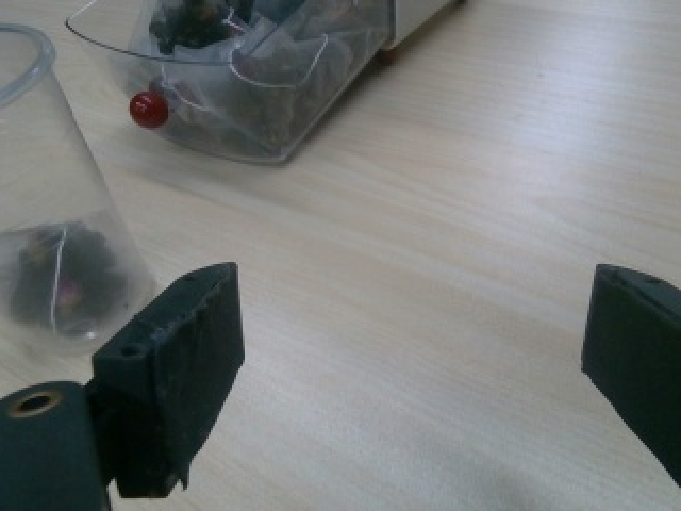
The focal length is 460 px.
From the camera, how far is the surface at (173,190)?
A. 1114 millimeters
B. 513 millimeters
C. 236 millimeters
C
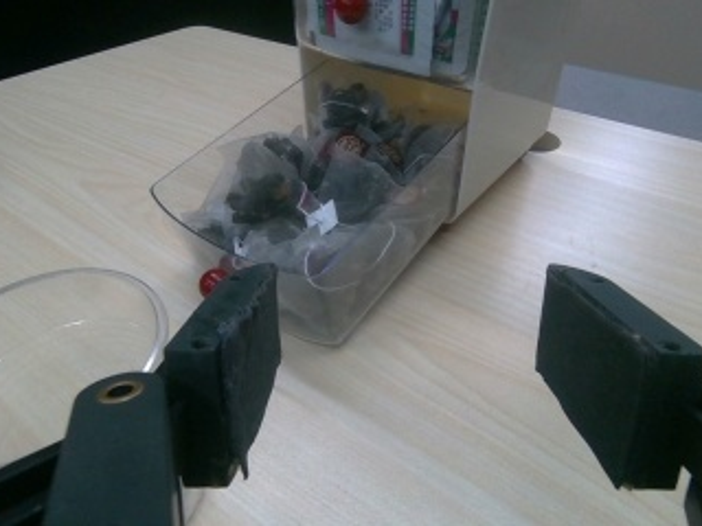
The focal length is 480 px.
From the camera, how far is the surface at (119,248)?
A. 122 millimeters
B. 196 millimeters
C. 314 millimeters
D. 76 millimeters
C
